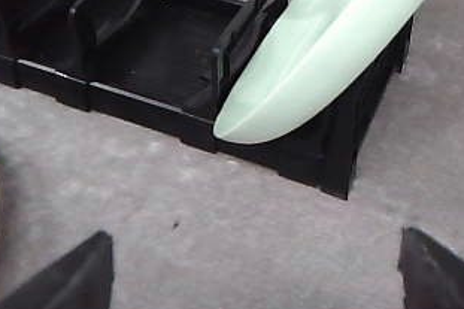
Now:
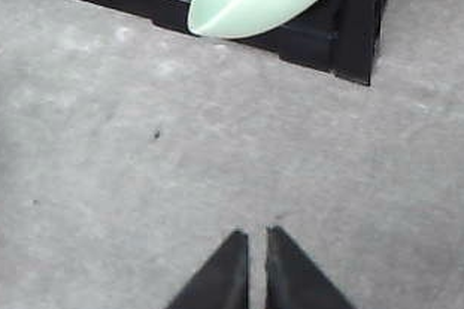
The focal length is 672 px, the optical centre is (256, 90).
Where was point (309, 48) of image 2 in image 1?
[302, 167]
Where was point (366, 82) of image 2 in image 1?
[344, 197]
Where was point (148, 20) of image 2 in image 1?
[176, 138]
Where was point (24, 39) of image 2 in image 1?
[75, 145]
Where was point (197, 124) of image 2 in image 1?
[209, 219]
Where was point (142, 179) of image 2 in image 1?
[161, 258]
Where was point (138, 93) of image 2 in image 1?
[163, 192]
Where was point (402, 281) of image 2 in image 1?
out of view
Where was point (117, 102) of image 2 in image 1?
[145, 197]
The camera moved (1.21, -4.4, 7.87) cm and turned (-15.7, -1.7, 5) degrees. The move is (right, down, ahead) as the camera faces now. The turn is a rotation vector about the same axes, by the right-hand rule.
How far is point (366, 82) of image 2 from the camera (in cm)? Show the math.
Same point in image 1: (344, 197)
Lens distortion: small
With the camera's turn undone = (344, 197) rotated by (15.7, 1.7, -5) degrees = (365, 3)
Disparity in y = 3 − 82 = -79 px
Pixels from centre = 3 − 90 = -87 px
Depth = (focal length × move down − pixels from centre × move ahead) / disparity = (672 × (-4.4) − (-87) × 7.87) / (-79) = (-2956.8 − (-684.69)) / (-79) = -2272.11 / (-79) = 28.8 cm
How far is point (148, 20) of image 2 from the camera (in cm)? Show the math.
Same point in image 1: (176, 138)
Lens distortion: small
With the camera's turn undone = (176, 138) rotated by (15.7, 1.7, -5) degrees = (191, -42)
Disparity in y = -42 − 20 = -62 px
Pixels from centre = -42 − 90 = -132 px
Depth = (focal length × move down − pixels from centre × move ahead) / disparity = (672 × (-4.4) − (-132) × 7.87) / (-62) = (-2956.8 − (-1038.84)) / (-62) = -1917.96 / (-62) = 30.9 cm
